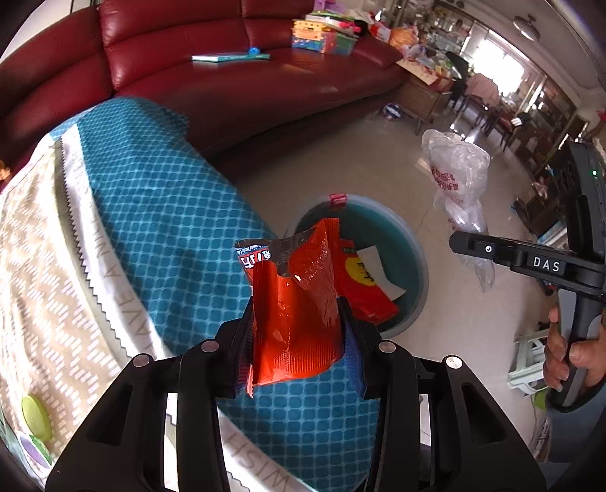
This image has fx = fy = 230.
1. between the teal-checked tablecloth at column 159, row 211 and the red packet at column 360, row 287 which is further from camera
red packet
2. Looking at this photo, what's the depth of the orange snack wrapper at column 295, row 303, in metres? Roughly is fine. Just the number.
0.09
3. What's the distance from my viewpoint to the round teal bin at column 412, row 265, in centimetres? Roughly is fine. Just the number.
35
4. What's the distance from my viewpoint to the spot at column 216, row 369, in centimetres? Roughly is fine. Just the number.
7
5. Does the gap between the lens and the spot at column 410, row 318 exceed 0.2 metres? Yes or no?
yes
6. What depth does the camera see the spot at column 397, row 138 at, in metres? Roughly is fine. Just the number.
1.41
